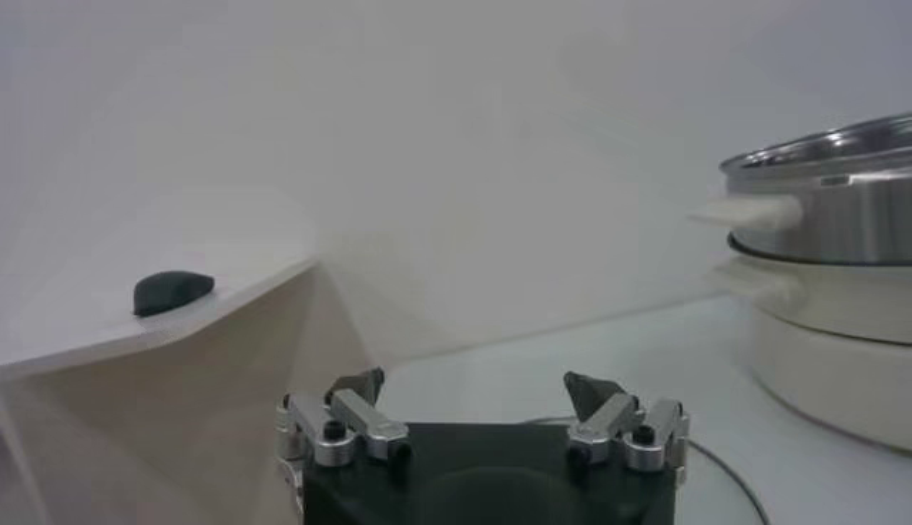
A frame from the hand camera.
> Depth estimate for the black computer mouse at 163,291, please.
The black computer mouse at 163,291 sits about 51.8 centimetres away.
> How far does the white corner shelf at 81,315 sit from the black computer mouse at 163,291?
Close to 36.1 centimetres.
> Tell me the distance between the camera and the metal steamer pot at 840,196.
The camera is 31.6 centimetres from the metal steamer pot at 840,196.
